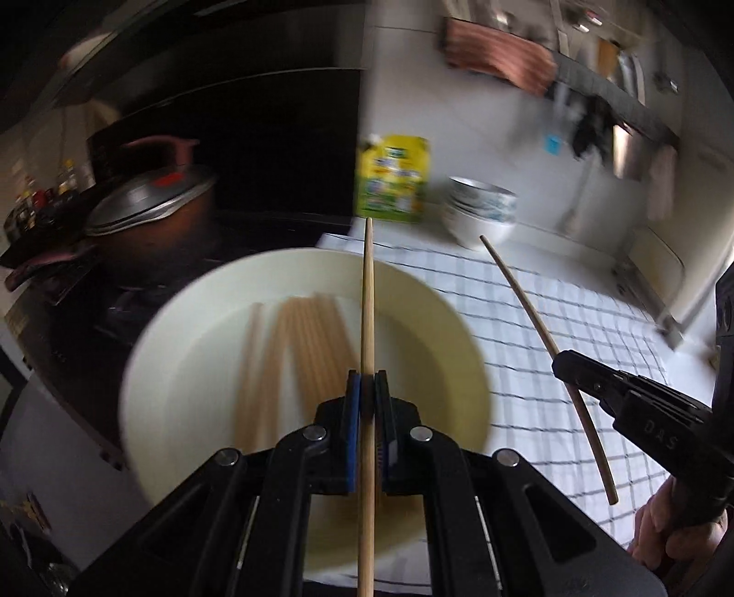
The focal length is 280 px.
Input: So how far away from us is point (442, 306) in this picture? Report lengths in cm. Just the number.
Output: 24.7
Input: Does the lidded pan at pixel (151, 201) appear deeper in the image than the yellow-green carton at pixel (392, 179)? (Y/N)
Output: N.
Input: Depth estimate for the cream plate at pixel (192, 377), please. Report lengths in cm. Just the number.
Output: 22.3
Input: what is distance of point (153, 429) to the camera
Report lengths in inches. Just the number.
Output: 6.4
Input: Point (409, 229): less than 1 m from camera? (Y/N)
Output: Y.
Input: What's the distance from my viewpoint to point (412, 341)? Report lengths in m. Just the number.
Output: 0.281
